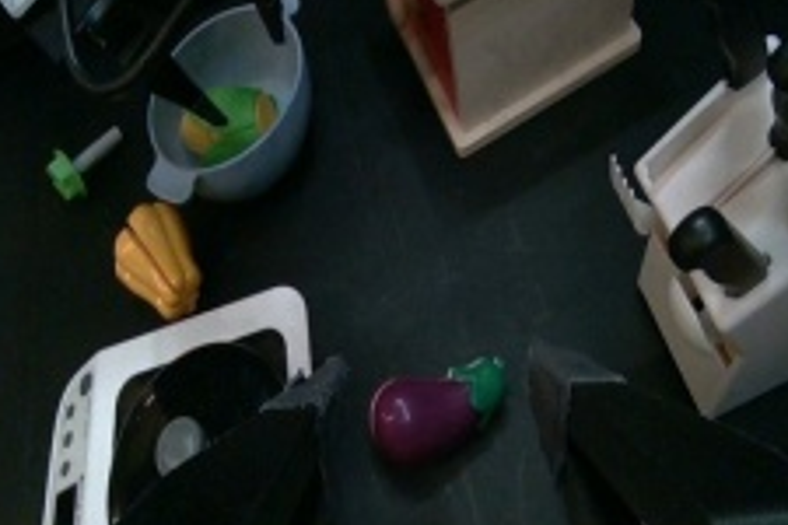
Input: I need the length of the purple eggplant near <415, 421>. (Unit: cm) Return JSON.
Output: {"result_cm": 7.6}
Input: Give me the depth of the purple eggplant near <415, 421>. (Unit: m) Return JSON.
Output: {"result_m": 0.309}
